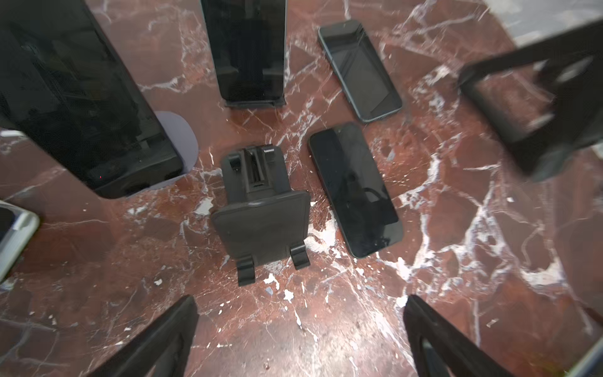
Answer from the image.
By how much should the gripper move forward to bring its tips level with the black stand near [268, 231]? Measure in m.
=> 0.073 meters along the approach axis.
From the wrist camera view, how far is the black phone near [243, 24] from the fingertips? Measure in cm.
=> approx 21.4 centimeters
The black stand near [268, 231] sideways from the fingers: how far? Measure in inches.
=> My estimate is 0.9 inches left.
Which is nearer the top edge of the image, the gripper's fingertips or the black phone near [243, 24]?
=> The black phone near [243, 24] is nearer the top of the image than the gripper's fingertips.
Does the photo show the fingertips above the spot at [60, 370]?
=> Yes.
